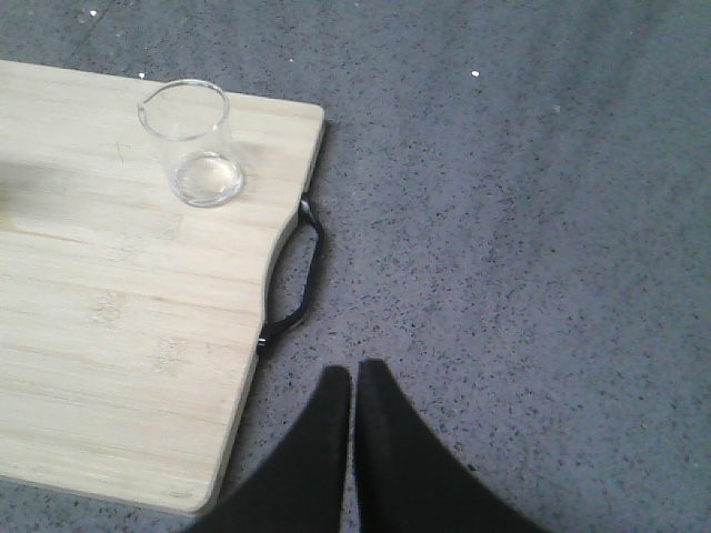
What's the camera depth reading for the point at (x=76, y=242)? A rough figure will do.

32 cm

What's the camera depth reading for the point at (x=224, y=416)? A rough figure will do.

26 cm

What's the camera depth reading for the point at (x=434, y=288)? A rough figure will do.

33 cm

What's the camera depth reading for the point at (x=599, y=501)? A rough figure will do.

26 cm

